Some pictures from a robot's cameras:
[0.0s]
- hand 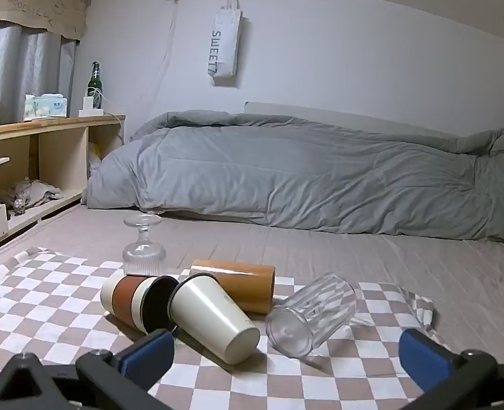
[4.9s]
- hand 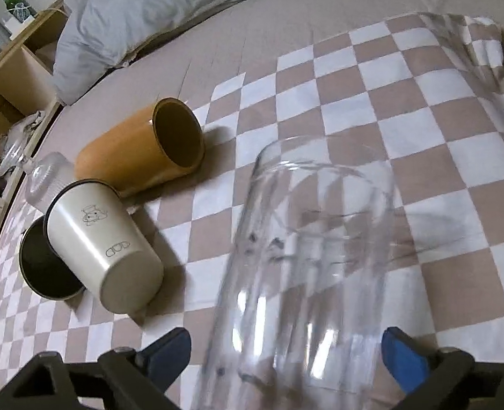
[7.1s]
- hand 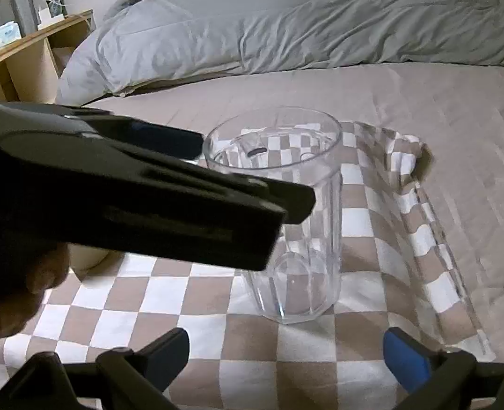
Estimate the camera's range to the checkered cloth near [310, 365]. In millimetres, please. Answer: 208 millimetres
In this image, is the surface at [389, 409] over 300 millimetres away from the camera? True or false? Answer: False
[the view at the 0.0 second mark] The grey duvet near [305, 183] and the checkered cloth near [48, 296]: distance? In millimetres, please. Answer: 899 millimetres
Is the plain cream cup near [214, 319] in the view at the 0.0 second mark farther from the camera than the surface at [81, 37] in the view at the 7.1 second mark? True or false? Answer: False
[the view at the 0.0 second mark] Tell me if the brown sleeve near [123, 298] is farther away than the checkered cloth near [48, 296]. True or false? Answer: False
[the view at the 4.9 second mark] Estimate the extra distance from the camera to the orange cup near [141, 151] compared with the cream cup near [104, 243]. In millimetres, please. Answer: 48 millimetres
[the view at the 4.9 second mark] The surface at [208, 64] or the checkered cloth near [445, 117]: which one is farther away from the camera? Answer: The surface at [208, 64]
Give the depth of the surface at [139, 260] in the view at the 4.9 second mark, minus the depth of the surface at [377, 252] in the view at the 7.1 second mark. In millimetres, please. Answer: -39 millimetres
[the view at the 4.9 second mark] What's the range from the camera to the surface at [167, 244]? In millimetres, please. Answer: 281 millimetres
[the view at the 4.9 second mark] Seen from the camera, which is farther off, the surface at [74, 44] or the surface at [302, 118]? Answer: The surface at [74, 44]
